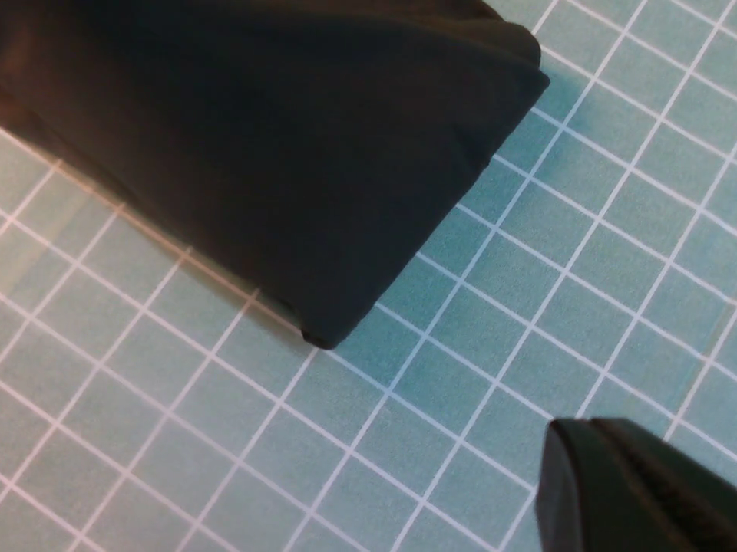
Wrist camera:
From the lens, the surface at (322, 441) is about 15.4 inches away.
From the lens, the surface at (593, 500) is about 3.4 inches away.
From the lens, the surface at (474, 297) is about 16.5 inches away.
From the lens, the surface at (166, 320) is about 15.9 inches away.
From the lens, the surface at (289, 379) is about 15.7 inches away.
